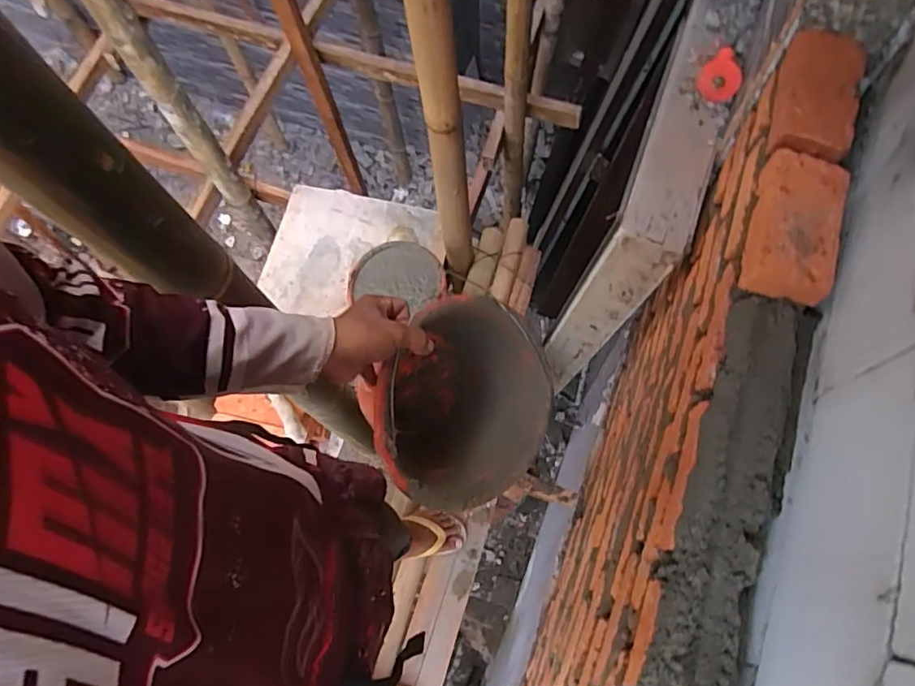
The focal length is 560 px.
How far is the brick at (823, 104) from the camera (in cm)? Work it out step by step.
Opposite edges: (827, 30), (806, 153)
Actual span ≈ 18.1 cm
Apparent span = √((827 - 806)² + (153 - 30)²) = 125 px
Depth = focal length · actual span / apparent span = 560 · 18.1 / 125 = 81.1 cm
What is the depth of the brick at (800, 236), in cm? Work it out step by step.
Opposite edges: (809, 155), (778, 299)
Actual span ≈ 19.8 cm
Apparent span = √((809 - 778)² + (299 - 155)²) = 147 px
Depth = focal length · actual span / apparent span = 560 · 19.8 / 147 = 75.4 cm
